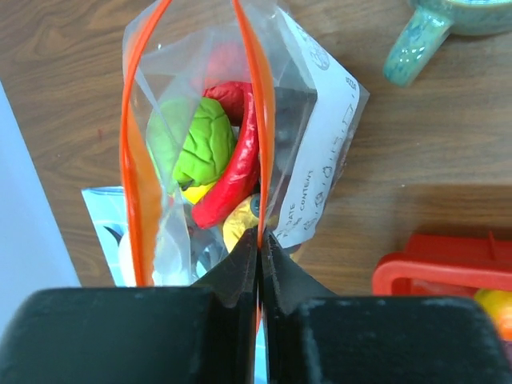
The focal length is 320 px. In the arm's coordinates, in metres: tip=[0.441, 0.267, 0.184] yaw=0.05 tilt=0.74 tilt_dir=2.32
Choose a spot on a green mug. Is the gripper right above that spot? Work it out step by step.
Green mug: at (436, 19)
Where the gripper would land: (353, 164)
Gap right in the picture: about 0.054 m
Gap up in the picture: about 0.100 m
Picture right, in the arm's axes = (cos(yaw), sin(yaw)) = (cos(0.05), sin(0.05)) = (0.999, 0.050)
Picture up, in the arm's axes = (-sin(yaw), cos(yaw)) = (-0.050, 0.999)
Move = gap right * picture right + gap up * picture up = 0.054 * (0.999, 0.050) + 0.100 * (-0.050, 0.999) = (0.049, 0.103) m
Goal = tip + move = (0.441, 0.267) + (0.049, 0.103) = (0.490, 0.370) m
Length of the move = sqrt(0.049^2 + 0.103^2) = 0.114 m
Lined up (within 0.02 m)? 0.114 >= 0.02, so no
